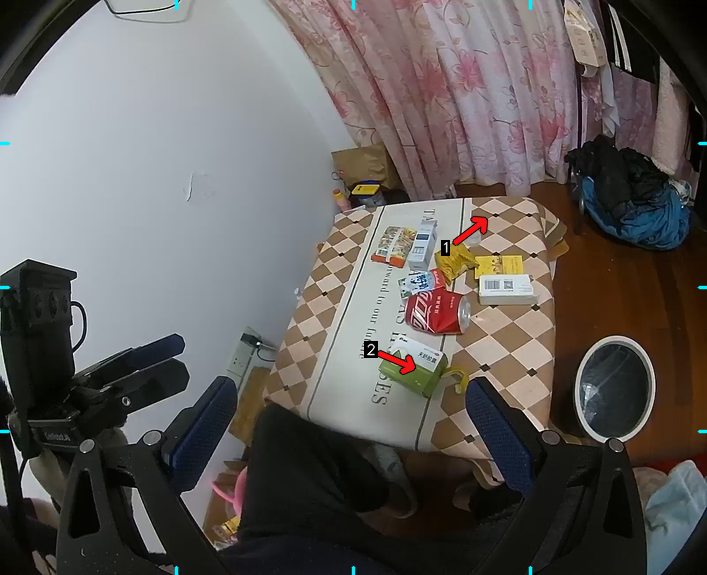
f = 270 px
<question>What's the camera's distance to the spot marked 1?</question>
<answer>I'd estimate 21.5 in.</answer>
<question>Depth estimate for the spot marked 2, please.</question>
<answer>15.6 in, roughly.</answer>
